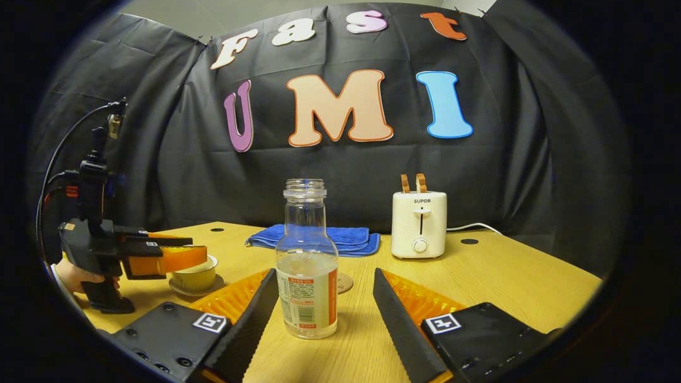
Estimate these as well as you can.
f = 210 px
1. Please tell me the depth of the spot at (293,213) as seen from the camera. A rough figure will do.
about 17 cm
2. The spot at (457,98) — depth? A rough figure will do.
about 53 cm
3. Any idea how far the spot at (260,200) is from the spot at (293,213)? A rough figure will do.
about 64 cm
4. Distance of the spot at (235,195) from the lens? A rough figure will do.
about 78 cm
5. In this image, which is closer: the spot at (363,110) or the spot at (260,200)?
the spot at (363,110)
6. depth of the spot at (297,172)
A rough figure will do.
about 69 cm
